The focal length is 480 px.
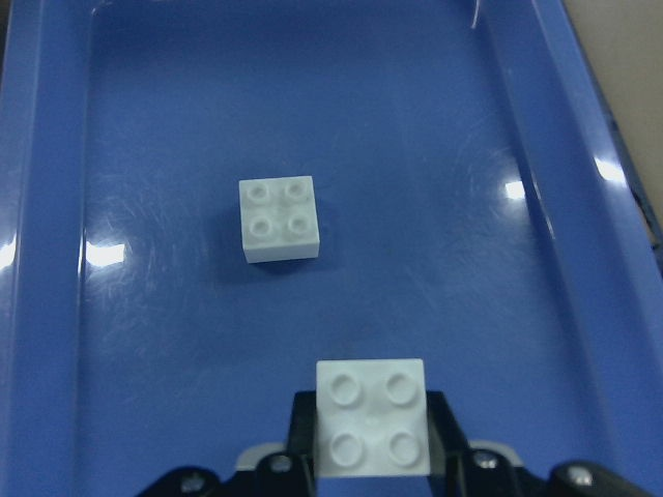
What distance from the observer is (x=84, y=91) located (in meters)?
0.238

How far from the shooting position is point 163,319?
0.670 feet

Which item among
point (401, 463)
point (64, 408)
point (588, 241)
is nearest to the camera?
point (401, 463)

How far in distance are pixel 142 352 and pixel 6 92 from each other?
12.4cm

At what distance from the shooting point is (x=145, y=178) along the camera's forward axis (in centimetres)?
22.5

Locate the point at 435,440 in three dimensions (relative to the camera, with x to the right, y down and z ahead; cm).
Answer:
(2.7, 5.5, 13.3)

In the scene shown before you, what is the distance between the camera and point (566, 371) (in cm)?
21.0

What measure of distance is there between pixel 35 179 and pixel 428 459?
0.603 feet

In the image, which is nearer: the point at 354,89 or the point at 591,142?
the point at 591,142

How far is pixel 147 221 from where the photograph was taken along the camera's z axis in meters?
0.218

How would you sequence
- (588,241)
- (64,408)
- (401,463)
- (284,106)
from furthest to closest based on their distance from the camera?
(284,106)
(588,241)
(64,408)
(401,463)

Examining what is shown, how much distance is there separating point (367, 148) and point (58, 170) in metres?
0.142

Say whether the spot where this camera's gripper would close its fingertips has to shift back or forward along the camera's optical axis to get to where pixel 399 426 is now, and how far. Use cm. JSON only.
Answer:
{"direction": "back", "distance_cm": 2.0}

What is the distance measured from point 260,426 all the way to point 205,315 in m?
0.052

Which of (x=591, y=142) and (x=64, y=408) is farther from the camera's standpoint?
(x=591, y=142)

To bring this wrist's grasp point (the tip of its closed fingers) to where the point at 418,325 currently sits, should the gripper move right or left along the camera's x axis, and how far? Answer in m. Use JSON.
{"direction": "right", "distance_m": 0.025}

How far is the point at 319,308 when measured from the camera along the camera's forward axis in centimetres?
21.1

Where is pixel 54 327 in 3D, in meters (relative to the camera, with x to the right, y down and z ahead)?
(-0.114, 0.033, 0.192)

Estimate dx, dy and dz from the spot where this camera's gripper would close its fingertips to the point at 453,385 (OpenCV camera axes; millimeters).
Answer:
(39, 0, 45)

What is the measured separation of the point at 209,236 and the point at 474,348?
129 millimetres

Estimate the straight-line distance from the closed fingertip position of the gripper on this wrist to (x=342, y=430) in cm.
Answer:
2.3

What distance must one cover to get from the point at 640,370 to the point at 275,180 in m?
0.170

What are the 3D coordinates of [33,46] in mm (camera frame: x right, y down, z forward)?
(-135, -89, 211)

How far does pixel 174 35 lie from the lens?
25.3 cm

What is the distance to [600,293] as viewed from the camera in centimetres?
20.8

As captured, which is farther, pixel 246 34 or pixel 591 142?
pixel 246 34

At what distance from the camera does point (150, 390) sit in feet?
0.638
